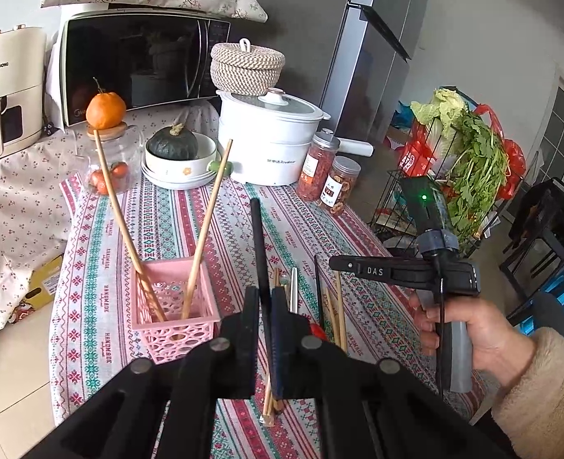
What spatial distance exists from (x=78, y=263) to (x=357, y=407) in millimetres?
398

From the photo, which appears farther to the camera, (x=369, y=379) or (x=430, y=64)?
(x=430, y=64)

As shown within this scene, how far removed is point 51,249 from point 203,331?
567 mm

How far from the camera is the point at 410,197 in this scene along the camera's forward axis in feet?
0.692

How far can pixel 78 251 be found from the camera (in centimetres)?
29.8

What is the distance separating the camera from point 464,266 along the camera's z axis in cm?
16.7

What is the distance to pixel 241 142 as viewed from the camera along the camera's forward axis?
0.486 meters

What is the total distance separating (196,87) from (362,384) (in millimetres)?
737

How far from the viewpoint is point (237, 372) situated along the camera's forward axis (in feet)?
0.229

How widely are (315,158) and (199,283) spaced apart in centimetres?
36.3

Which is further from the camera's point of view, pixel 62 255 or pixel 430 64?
pixel 430 64

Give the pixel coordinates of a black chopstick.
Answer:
(257, 235)

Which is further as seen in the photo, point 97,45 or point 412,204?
point 97,45

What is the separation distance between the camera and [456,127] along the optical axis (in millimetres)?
407

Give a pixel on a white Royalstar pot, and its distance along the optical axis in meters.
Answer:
(271,136), 0.467 meters

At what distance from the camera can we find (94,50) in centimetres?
30.6

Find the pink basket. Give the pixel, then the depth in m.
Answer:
(177, 325), 0.185 m

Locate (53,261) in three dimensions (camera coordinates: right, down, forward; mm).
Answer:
(-570, 80, 437)

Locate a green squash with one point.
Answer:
(177, 152)

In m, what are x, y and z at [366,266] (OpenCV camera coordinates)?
(0.077, 0.034, 0.220)

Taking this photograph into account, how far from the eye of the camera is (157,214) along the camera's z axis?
41.5 cm
